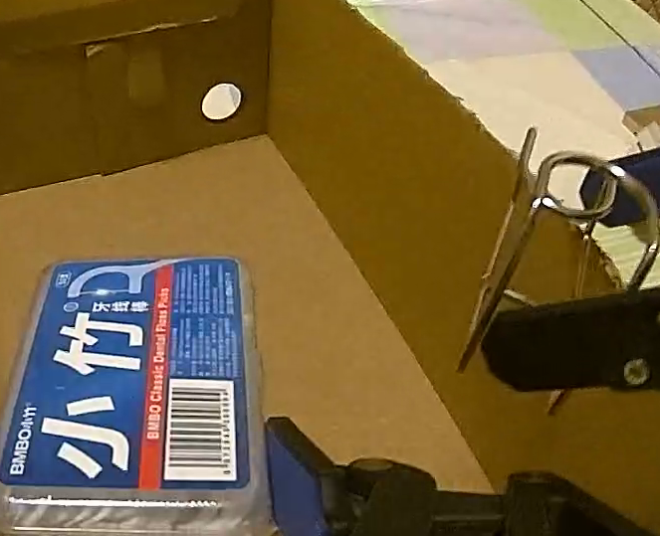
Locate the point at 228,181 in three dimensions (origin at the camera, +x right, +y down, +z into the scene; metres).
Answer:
(-0.057, -0.049, 0.421)

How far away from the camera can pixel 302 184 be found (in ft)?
1.397

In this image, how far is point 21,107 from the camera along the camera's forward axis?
0.360 metres

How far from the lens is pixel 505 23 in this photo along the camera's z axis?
1.963 feet

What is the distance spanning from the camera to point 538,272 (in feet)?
0.819

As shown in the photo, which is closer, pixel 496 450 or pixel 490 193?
pixel 490 193

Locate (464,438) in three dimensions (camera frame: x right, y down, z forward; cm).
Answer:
(6.2, 7.4, 32.0)

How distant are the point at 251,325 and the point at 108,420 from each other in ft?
0.134

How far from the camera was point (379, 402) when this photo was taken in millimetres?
330

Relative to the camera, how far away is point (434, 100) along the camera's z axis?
11.09 inches

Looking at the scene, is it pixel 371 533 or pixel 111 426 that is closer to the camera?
pixel 371 533

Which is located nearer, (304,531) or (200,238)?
(304,531)

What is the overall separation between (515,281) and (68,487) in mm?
182

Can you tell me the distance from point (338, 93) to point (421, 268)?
95 millimetres

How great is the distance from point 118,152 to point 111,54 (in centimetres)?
6.6

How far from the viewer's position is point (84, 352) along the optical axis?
150 millimetres

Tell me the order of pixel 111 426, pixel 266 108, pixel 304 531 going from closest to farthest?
pixel 304 531
pixel 111 426
pixel 266 108

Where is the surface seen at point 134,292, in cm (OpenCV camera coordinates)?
(-4.5, 0.6, 16.7)

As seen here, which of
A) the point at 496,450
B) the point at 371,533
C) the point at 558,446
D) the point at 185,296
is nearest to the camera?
the point at 371,533

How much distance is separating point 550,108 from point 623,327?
0.414 meters

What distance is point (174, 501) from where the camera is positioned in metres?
0.125

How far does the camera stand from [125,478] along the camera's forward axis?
0.127m

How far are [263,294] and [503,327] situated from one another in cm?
21.9
